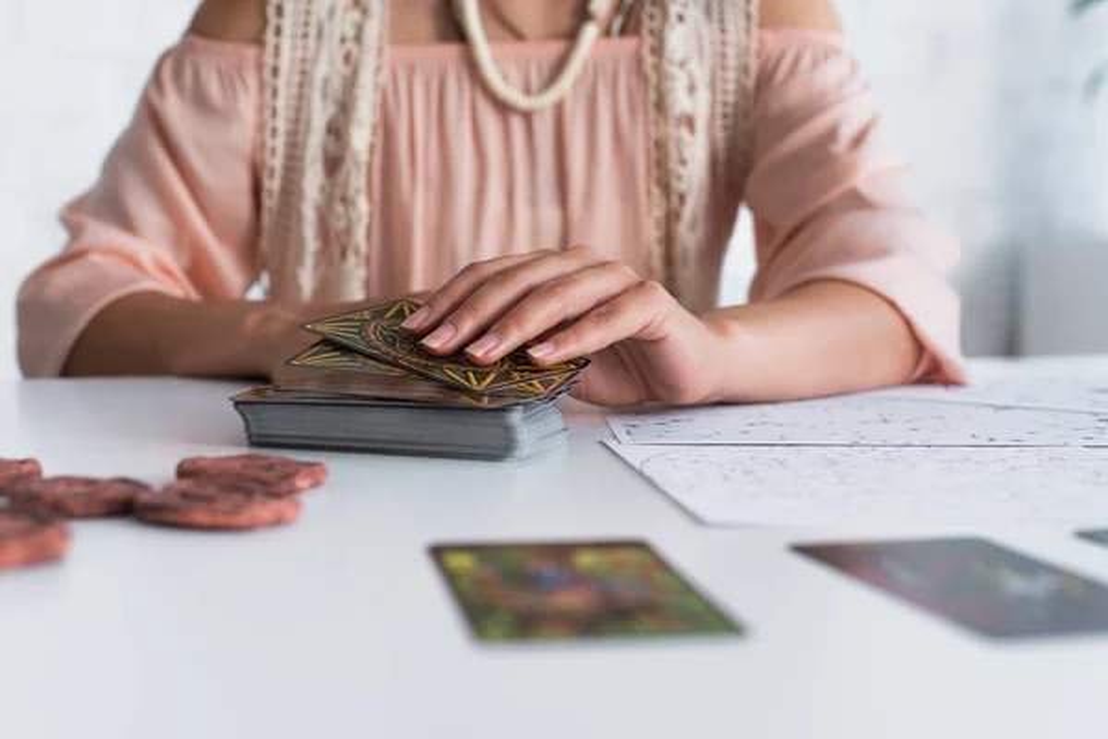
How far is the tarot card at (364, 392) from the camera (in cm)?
71.3
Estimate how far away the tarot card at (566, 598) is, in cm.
42.8
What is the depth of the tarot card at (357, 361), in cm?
74.8
